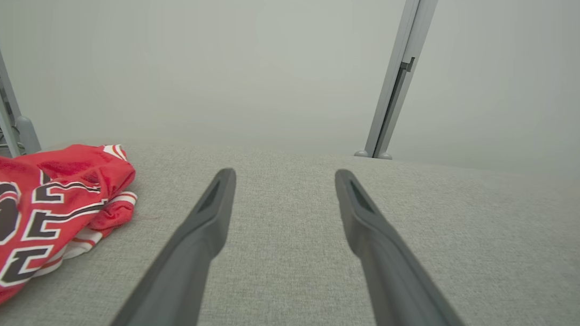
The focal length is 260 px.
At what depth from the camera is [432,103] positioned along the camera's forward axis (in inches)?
26.40

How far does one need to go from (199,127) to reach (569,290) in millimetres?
739

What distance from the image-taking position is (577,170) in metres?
0.749

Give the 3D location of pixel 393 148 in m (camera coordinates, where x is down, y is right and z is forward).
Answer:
(-0.040, 0.295, 0.741)

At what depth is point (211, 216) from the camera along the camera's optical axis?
3.16 inches

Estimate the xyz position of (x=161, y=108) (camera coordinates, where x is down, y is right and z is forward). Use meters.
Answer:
(-0.144, -0.342, 0.691)

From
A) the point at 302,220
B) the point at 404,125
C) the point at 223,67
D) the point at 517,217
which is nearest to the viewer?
the point at 302,220

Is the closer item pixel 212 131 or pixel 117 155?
pixel 117 155

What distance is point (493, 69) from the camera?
2.033ft

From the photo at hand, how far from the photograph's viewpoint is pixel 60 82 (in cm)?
66.0

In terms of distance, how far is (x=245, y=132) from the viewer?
0.721 meters

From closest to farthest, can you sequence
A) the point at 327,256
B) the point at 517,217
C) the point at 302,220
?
1. the point at 327,256
2. the point at 302,220
3. the point at 517,217

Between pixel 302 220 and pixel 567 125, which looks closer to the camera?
pixel 302 220

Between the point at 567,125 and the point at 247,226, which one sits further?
the point at 567,125

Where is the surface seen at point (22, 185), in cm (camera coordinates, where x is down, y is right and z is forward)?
(2.0, -23.4, 22.1)

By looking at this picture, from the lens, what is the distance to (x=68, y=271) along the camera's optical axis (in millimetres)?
200

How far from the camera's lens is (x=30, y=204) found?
0.631ft

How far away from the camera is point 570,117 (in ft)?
2.197

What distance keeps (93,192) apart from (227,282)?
0.147m

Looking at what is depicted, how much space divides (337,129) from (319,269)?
531mm

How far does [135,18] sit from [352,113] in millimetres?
564

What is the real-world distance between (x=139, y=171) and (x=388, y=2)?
59.3 centimetres

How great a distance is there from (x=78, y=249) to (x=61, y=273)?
0.069 ft
